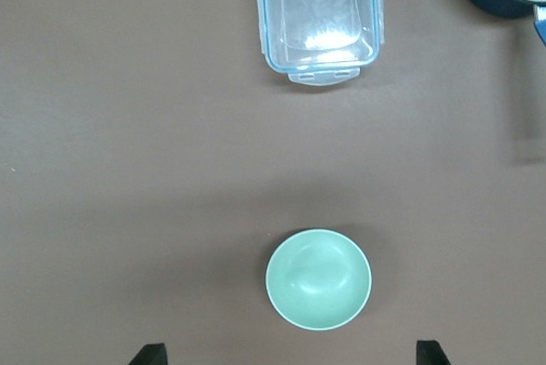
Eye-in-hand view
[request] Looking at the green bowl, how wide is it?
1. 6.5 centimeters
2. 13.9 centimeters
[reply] 2
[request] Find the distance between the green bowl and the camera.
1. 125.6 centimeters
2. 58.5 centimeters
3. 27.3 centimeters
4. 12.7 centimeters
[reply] 2
